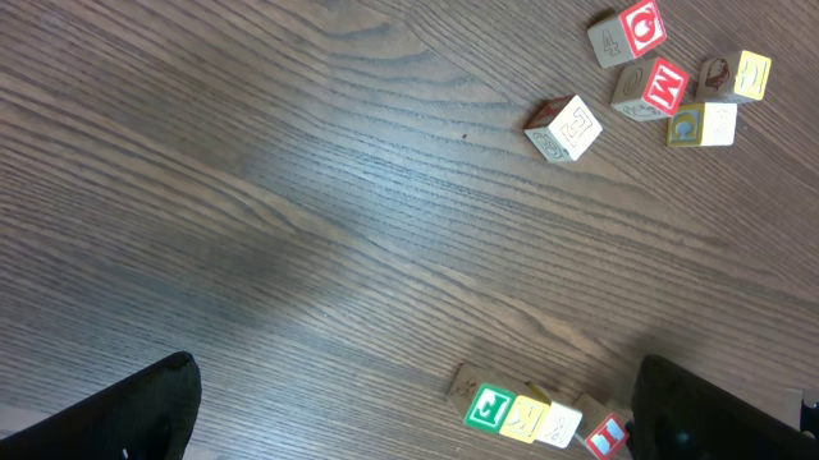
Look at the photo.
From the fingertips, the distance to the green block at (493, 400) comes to 200 millimetres.
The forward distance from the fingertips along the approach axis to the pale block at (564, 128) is 189 millimetres.
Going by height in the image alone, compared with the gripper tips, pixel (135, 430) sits lower.
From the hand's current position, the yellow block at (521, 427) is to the right.
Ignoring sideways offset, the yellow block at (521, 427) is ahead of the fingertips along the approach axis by 123 millimetres.
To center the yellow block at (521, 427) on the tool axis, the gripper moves 76 millimetres to the right and 172 millimetres down.
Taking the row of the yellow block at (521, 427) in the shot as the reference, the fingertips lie above it.
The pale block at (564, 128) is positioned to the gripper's right.
